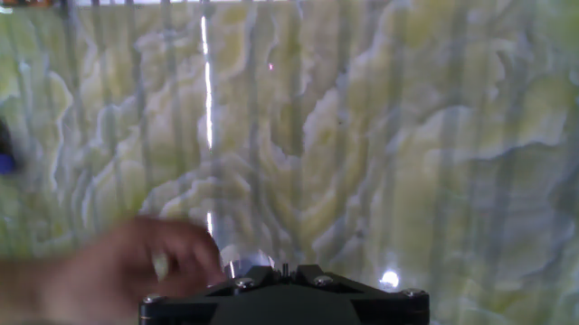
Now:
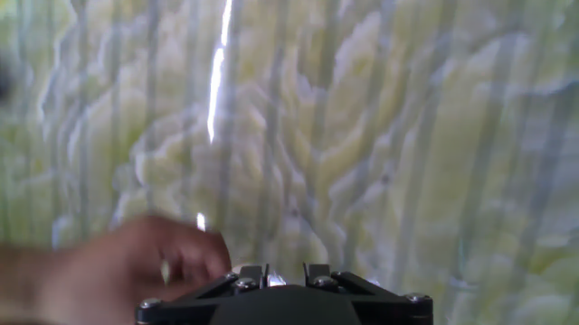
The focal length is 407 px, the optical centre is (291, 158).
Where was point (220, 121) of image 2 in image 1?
[209, 186]
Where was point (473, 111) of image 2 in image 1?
[428, 174]
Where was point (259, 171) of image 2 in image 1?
[249, 228]
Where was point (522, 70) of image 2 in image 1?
[467, 138]
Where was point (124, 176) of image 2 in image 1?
hidden
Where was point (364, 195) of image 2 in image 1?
[342, 247]
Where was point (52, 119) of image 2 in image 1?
[64, 188]
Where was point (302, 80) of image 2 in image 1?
[277, 150]
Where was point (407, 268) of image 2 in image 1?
hidden
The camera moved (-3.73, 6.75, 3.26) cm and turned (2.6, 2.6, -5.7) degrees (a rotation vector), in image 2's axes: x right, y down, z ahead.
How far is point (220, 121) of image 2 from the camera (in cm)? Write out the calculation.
In image 1: (209, 186)
Lens distortion: small
Corrected for the turn = (209, 186) rotated by (-2.6, -2.6, 5.7) degrees = (186, 196)
Disparity in y = 196 - 121 = 75 px
Pixels from centre = 196 - 158 = 38 px
Depth = (focal length × move down - pixels from centre × move ahead) / disparity = (407 × 6.75 - 38 × 3.26) / 75 = (2747.25 - 123.88) / 75 = 2623.37 / 75 = 35.0 cm
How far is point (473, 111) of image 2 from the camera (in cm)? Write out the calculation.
In image 1: (428, 174)
Lens distortion: small
Corrected for the turn = (428, 174) rotated by (-2.6, -2.6, 5.7) degrees = (405, 205)
Disparity in y = 205 - 111 = 94 px
Pixels from centre = 205 - 158 = 47 px
Depth = (focal length × move down - pixels from centre × move ahead) / disparity = (407 × 6.75 - 47 × 3.26) / 94 = (2747.25 - 153.22) / 94 = 2594.03 / 94 = 27.6 cm
